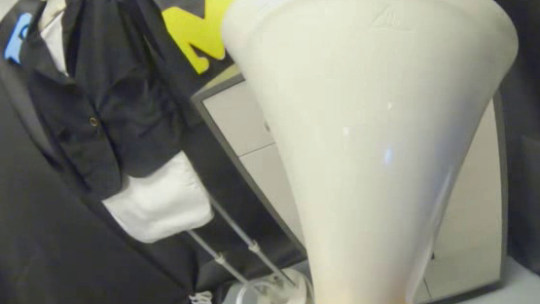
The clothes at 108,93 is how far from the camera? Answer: About 25.0in
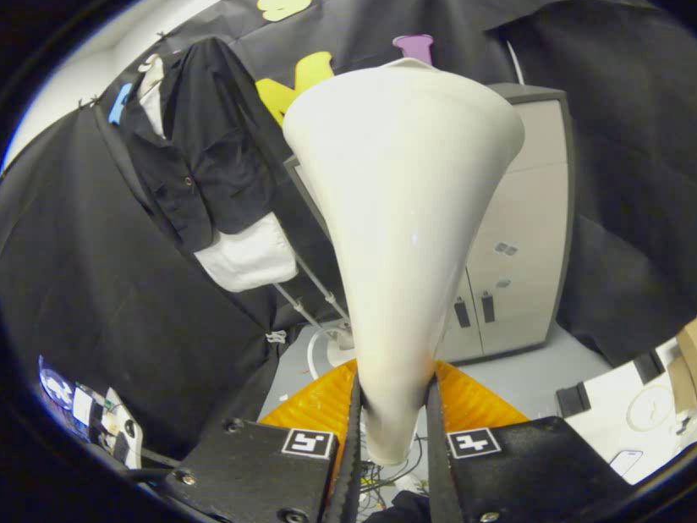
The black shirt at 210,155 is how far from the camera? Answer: About 20.4in
